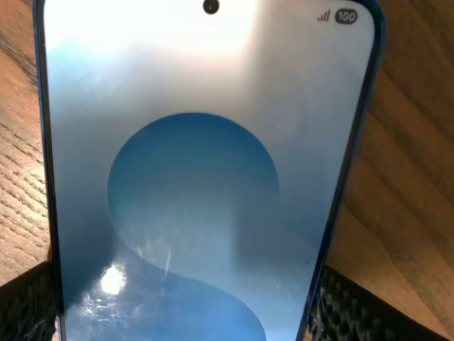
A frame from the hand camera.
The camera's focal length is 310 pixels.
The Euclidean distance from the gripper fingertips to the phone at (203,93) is 5.7 cm.
